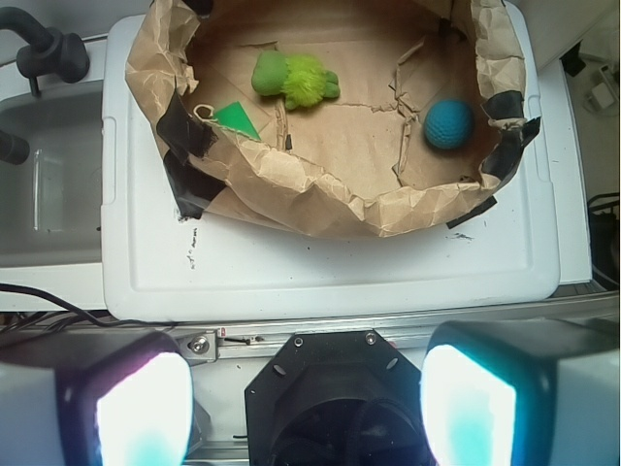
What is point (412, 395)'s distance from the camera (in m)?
0.254

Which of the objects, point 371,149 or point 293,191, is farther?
point 371,149

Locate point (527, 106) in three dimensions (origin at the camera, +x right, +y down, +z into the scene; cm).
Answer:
(22.2, -12.6, 28.8)

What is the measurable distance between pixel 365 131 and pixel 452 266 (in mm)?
147

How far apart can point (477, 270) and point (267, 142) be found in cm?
22.5

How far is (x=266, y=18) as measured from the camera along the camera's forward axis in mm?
299

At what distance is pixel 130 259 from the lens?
0.292 metres

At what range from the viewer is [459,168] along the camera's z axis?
0.931ft

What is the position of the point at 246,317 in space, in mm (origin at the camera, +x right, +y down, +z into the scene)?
(-43, 72, 287)

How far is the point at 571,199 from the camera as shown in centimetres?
28.7

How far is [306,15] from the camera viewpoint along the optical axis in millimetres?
300

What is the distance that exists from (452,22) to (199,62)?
23.0 centimetres

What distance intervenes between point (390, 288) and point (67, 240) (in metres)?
0.307

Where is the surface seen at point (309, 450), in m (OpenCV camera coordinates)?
(0.008, 0.126, 0.183)

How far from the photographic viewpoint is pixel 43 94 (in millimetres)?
306

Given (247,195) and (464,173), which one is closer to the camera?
(247,195)

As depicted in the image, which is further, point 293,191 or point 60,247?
point 60,247

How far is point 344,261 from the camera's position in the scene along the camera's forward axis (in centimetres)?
28.9

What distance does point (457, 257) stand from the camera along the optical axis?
0.287 m

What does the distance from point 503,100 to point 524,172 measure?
0.138 metres

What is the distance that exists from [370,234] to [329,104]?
0.170 m
